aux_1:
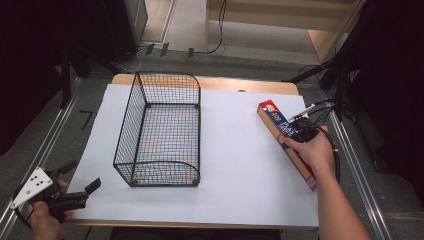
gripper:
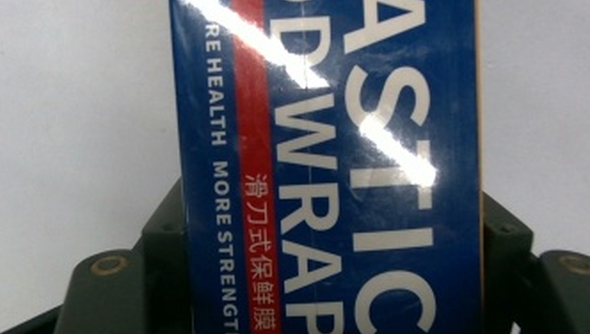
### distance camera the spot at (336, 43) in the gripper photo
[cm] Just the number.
6.6

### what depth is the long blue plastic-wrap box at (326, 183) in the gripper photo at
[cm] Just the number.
6.8

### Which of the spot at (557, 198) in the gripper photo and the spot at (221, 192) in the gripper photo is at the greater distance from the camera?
spot at (557, 198) in the gripper photo

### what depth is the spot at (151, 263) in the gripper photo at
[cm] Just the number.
7.5

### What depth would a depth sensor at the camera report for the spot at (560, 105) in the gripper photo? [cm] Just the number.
11.5

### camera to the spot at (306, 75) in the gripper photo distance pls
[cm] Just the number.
6.6

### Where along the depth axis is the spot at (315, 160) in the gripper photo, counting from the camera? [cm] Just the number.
6.8

